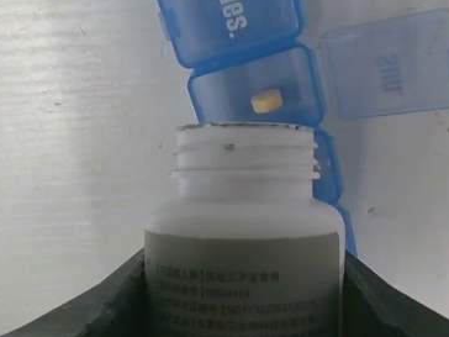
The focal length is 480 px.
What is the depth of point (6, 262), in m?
0.191
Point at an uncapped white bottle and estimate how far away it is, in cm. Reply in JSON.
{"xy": [241, 305], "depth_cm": 10.0}
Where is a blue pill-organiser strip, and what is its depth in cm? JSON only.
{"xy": [223, 10], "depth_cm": 13.4}
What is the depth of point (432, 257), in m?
0.205
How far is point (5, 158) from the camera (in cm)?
17.2
